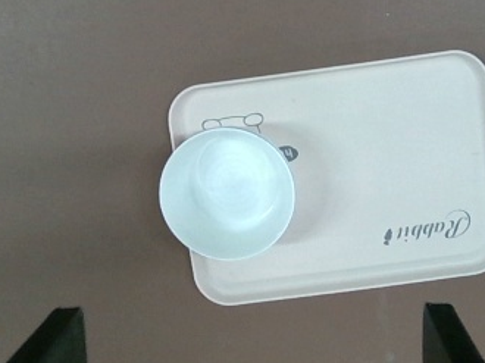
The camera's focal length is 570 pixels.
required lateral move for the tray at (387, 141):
Right.
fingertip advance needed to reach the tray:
15in.
